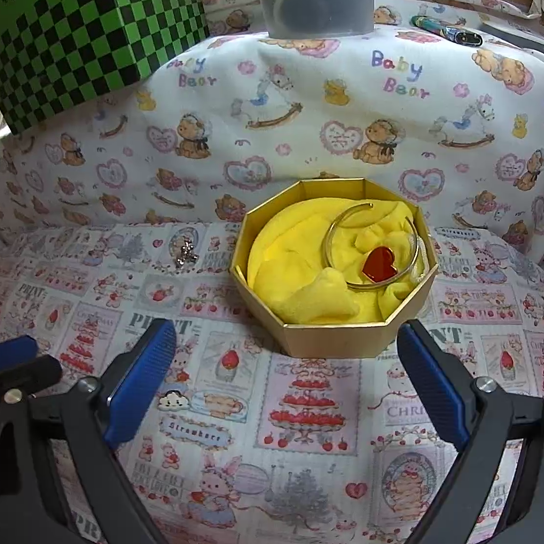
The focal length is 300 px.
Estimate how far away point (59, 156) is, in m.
0.218
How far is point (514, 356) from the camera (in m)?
0.138
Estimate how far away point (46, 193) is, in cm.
25.6
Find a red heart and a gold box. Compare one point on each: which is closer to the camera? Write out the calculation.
Red heart: at (377, 268), depth: about 17.1 cm
Gold box: at (302, 341), depth: about 14.6 cm
Compare the depths: 14.6 < 17.1
Closer: gold box
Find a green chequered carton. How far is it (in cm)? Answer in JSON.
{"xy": [87, 50], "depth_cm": 12.8}
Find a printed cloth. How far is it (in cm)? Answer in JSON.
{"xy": [255, 444], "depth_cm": 12.9}
